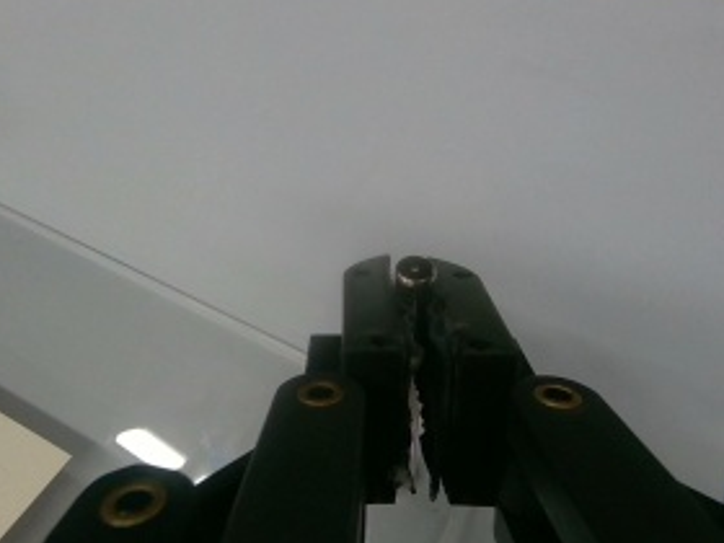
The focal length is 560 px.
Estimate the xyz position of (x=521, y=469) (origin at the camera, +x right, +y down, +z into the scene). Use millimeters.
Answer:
(20, 25, 71)

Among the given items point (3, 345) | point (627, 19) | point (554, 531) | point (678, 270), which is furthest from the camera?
point (627, 19)

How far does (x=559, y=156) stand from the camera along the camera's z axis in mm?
177

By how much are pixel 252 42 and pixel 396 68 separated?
0.226 ft

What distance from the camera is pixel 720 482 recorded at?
0.122 m

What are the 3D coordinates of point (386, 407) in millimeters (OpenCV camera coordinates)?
(3, 20, 80)

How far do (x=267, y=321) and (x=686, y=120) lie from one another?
0.468 feet

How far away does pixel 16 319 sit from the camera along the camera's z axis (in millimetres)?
182

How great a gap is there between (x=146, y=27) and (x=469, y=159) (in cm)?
17.6

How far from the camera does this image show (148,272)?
18.2cm

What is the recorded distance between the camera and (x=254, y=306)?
0.551 ft

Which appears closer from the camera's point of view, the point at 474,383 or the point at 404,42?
the point at 474,383

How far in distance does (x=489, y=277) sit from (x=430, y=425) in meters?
0.080

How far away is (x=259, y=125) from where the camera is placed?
21.1 cm

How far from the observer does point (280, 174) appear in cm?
19.5

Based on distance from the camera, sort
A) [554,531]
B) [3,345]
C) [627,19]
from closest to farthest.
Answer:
[554,531]
[3,345]
[627,19]

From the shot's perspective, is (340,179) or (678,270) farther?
(340,179)

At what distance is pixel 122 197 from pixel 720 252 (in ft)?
0.628

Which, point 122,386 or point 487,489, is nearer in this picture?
point 487,489

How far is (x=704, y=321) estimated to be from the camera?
0.465 ft

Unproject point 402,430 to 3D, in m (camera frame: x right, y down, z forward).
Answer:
(0.006, 0.023, 0.081)

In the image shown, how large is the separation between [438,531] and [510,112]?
134 millimetres

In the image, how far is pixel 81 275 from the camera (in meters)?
0.187
